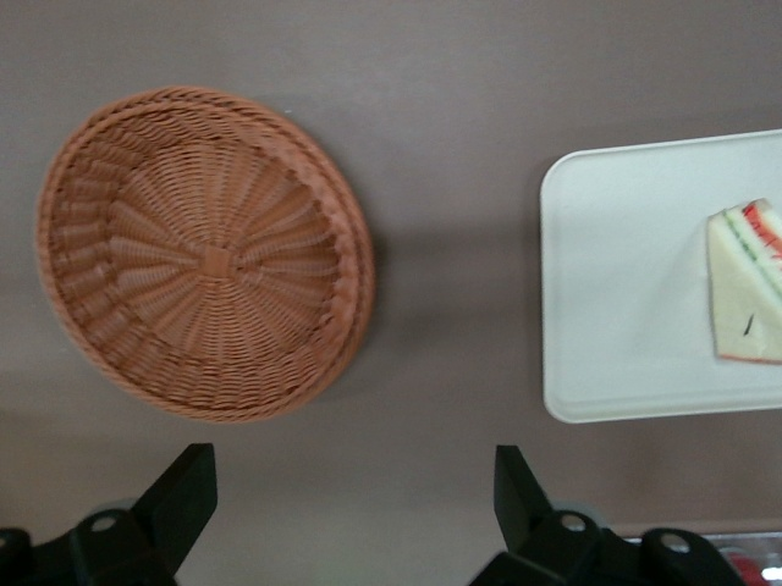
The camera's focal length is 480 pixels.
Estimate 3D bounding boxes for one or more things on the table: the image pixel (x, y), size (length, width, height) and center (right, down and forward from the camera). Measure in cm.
- brown wicker basket: [197, 245]; [28.0, 28.0, 6.0]; [-15.8, -2.6, 42.8] cm

